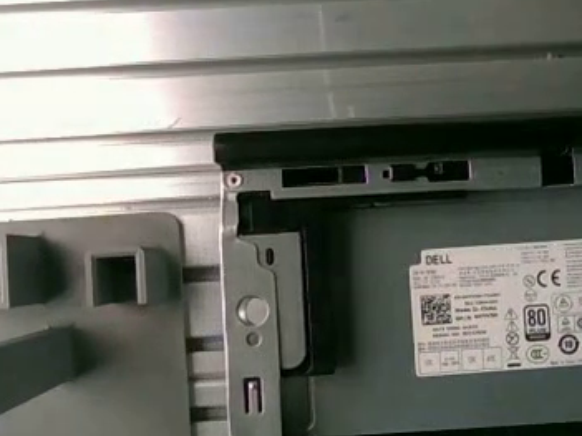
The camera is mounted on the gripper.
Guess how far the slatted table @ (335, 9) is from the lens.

Roughly 38.3 cm from the viewpoint.

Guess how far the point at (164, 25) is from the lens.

Roughly 38.8 cm from the viewpoint.

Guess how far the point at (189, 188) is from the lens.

Roughly 38.2 cm from the viewpoint.

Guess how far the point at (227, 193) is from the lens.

Roughly 21.4 cm from the viewpoint.

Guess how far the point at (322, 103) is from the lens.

Roughly 38.1 cm from the viewpoint.

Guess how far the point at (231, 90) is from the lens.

Roughly 38.4 cm from the viewpoint.

